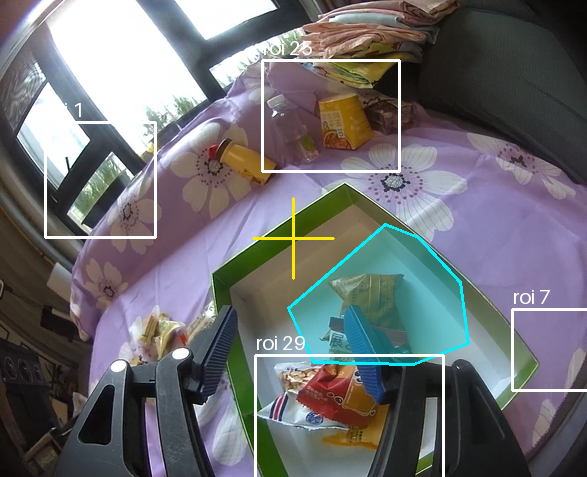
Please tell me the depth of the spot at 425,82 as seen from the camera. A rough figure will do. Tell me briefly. Maybe 404 mm.
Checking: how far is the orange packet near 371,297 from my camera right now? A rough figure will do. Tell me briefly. It's about 177 mm away.
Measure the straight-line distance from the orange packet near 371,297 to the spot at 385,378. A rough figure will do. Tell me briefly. Somewhere around 117 mm.
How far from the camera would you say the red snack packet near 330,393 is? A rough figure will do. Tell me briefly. About 138 mm.
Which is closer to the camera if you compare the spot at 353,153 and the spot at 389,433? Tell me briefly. The spot at 389,433 sits closer.
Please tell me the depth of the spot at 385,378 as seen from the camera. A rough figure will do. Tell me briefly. Around 65 mm.
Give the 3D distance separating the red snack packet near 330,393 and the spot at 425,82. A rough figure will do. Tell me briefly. Somewhere around 701 mm.
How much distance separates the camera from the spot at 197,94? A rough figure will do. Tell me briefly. Estimated at 938 mm.
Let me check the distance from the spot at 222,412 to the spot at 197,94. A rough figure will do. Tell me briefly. Around 1347 mm, point to point.
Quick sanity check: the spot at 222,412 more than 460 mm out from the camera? No
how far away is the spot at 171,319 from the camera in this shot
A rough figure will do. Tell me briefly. Somewhere near 372 mm.
